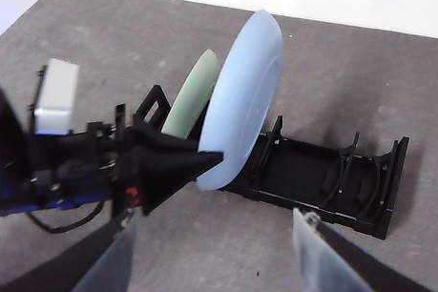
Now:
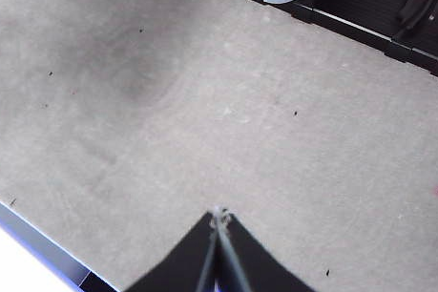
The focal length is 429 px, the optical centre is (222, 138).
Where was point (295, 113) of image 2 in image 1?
[257, 273]
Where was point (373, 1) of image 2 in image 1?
[301, 180]
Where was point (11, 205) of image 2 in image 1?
out of view
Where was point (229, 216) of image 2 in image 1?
on the gripper
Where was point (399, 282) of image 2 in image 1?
out of view
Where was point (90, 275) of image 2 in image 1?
out of view
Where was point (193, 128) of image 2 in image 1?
out of view
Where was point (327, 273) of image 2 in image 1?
out of view
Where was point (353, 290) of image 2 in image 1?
out of view
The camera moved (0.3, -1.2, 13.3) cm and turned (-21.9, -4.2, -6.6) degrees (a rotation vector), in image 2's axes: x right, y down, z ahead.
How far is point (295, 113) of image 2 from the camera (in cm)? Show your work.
Same point in image 1: (257, 273)
Lens distortion: small
With the camera's turn undone = (257, 273) rotated by (21.9, 4.2, 6.6) degrees = (281, 110)
Parallax in x = 281 - 295 = -14 px
Pixels from centre = 281 - 222 = 59 px
Depth = (focal length × move right - pixels from centre × move ahead) / parallax = (429 × 0.3 - 59 × 13.3) / (-14) = (128.7 - 784.7) / (-14) = -656 / (-14) = 46.9 cm
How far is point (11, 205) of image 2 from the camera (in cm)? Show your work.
Same point in image 1: out of view, so can't triangulate
Estimated depth ≈ 48.6 cm
